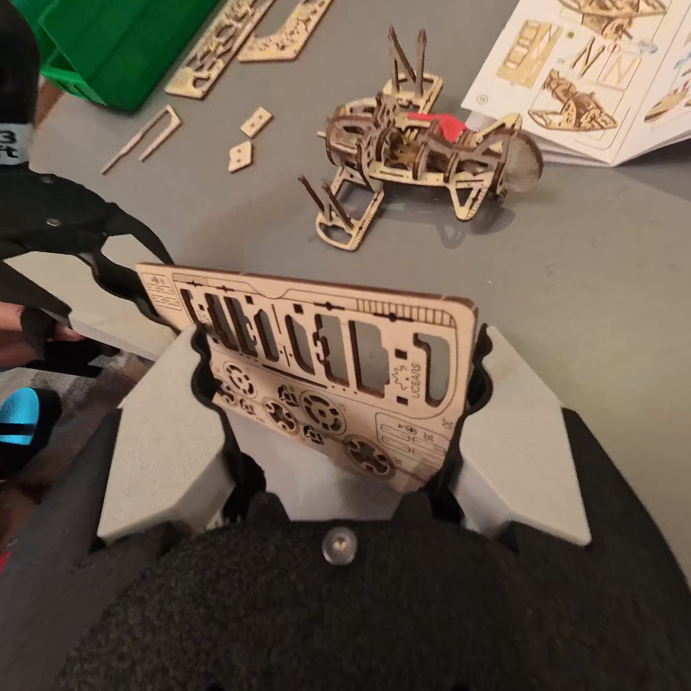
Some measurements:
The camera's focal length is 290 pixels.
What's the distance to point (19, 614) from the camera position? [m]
0.045m
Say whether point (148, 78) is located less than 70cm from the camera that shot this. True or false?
True
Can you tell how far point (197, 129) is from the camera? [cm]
32.8cm
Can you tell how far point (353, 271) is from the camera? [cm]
20.0cm
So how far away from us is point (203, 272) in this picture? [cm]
11.9cm
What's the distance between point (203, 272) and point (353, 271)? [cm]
10.6cm
